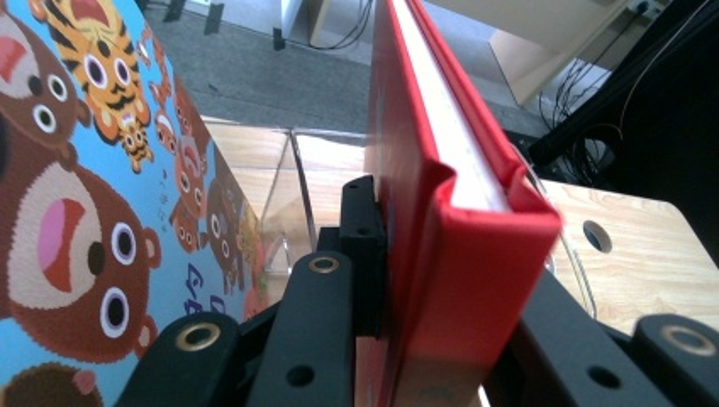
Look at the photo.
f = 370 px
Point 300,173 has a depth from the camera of 0.21 m.
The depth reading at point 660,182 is 1.28 m.
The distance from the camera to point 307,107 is 1.41 m.
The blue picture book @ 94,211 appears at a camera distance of 0.09 m.
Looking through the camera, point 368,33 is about 1.83 m away.
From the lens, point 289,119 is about 1.34 m away.
